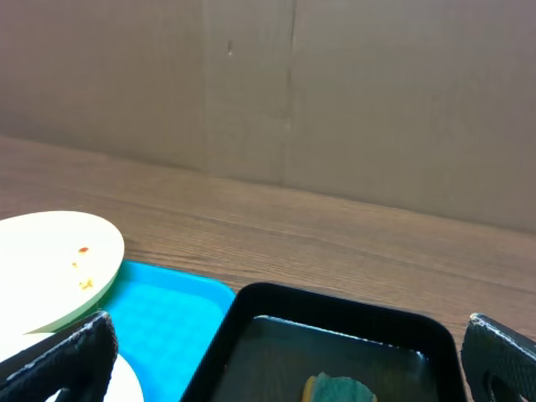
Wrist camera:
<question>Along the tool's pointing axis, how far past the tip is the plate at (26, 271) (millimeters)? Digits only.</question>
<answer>237</answer>
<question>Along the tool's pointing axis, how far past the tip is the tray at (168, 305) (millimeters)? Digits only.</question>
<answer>210</answer>
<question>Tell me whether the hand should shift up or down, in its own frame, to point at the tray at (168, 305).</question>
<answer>down</answer>
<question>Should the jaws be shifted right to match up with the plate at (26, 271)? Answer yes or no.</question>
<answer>no</answer>
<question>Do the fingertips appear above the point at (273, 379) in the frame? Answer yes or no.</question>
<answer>yes</answer>
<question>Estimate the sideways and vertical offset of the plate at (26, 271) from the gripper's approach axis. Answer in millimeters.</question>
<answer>275 to the left / 154 down</answer>
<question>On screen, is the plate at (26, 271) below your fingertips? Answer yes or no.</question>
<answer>no</answer>
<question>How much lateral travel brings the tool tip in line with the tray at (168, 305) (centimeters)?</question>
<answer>11.9 to the left</answer>
